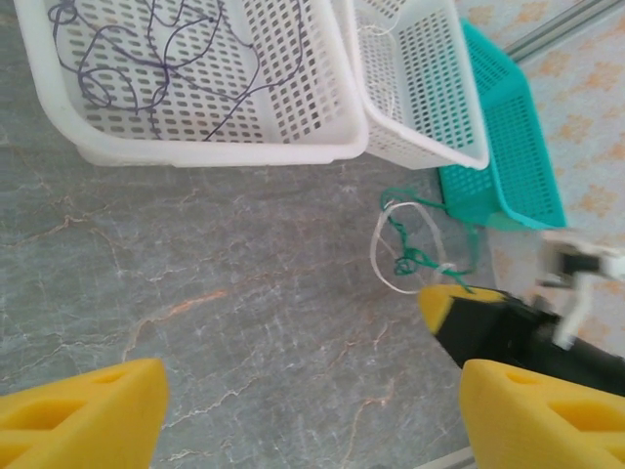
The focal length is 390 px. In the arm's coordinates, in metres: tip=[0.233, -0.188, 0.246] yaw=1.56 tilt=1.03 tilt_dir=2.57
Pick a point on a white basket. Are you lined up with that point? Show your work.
White basket: at (303, 116)
Spot straight below the gripper: (90, 378)
Offset right in the image ≈ 0.143 m
Offset up in the image ≈ 0.254 m
Image right, in the arm's axes = (cos(yaw), sin(yaw)) = (cos(1.56), sin(1.56)) = (0.011, 1.000)
Image up, in the arm's axes = (-sin(yaw), cos(yaw)) = (-1.000, 0.011)
Move = offset right × image right + offset up × image up = 0.143 × (0.011, 1.000) + 0.254 × (-1.000, 0.011) = (-0.252, 0.146) m
Goal = tip + move = (0.233, -0.188) + (-0.252, 0.146) = (-0.019, -0.042) m
Distance to move = √((-0.252)² + 0.146²) = 0.291 m
Lined up (within 0.02 m)? 0.291 ≥ 0.02, so no
